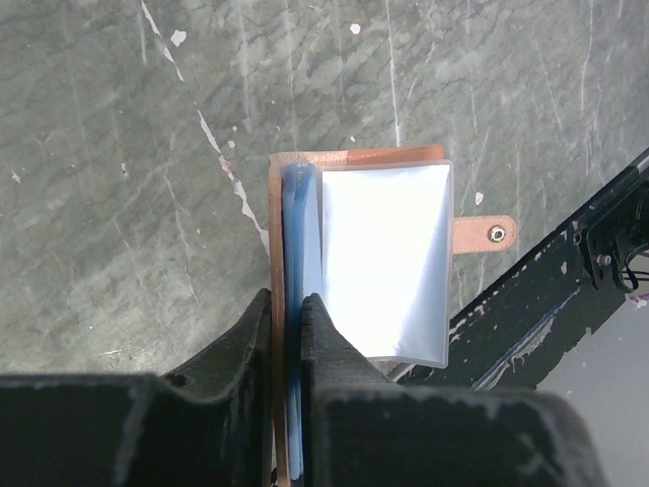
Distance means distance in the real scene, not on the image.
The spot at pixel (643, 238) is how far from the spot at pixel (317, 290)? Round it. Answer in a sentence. The real-world distance between the spot at pixel (317, 290) and the spot at pixel (643, 238) is approximately 42 centimetres.
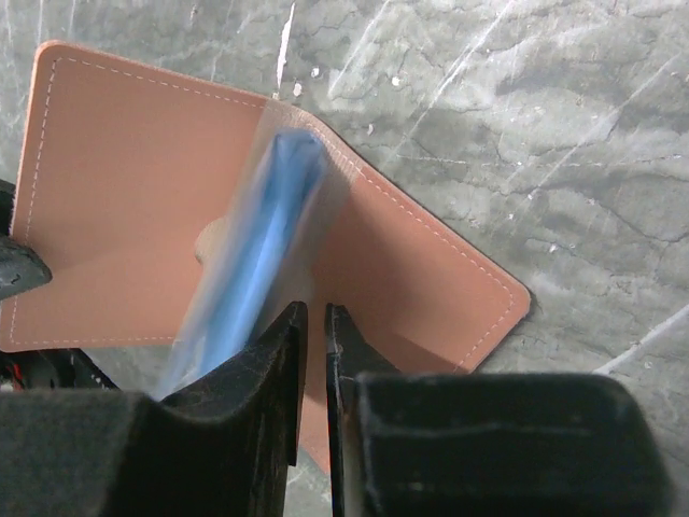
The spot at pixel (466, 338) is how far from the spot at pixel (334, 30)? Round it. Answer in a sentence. The real-world distance between the spot at pixel (334, 30) and the spot at pixel (466, 338) is approximately 10 centimetres.
